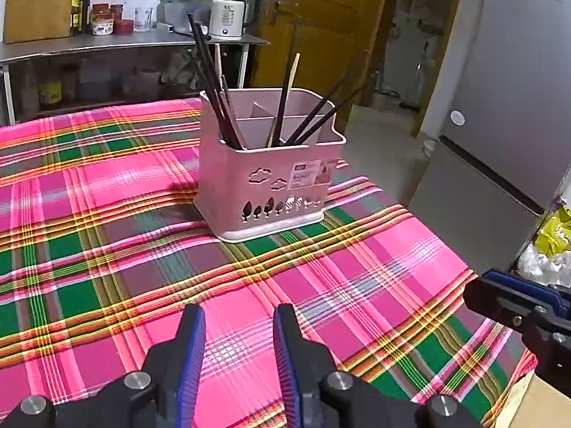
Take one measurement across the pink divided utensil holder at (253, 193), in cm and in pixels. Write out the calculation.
Physical size ~ 17.8 cm
Edges: (267, 235), (274, 88)
Size in the image = sqrt((274 - 267)**2 + (235 - 88)**2) = 147 px
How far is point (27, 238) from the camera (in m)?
0.334
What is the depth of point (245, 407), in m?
0.238
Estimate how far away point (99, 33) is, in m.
1.286
